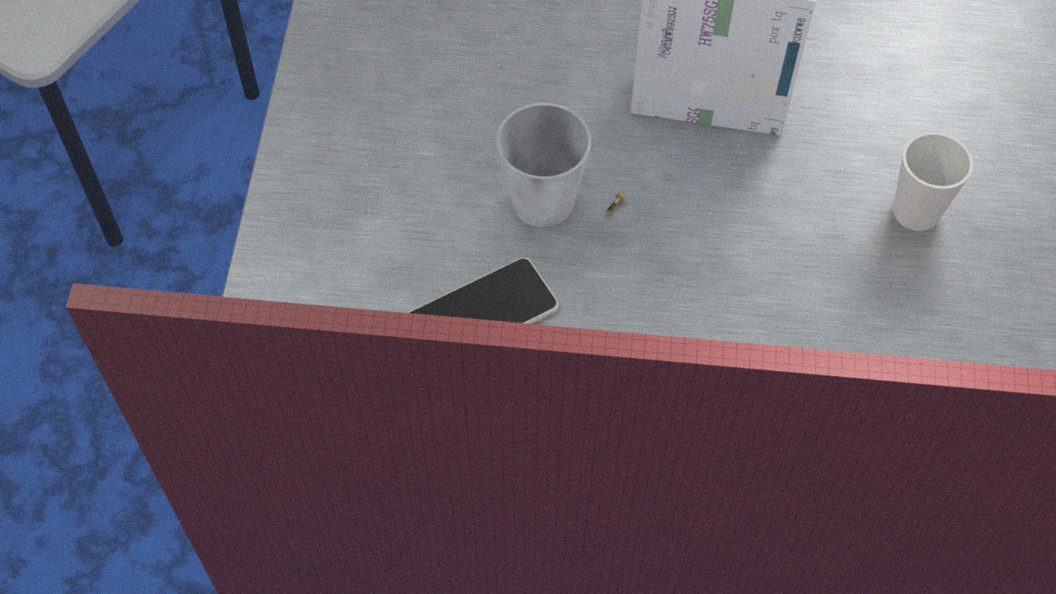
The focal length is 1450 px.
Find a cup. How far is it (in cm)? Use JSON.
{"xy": [933, 168], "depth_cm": 144.0}
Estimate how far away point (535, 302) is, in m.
1.397
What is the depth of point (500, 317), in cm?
138.9
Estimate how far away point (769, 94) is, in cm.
146.0
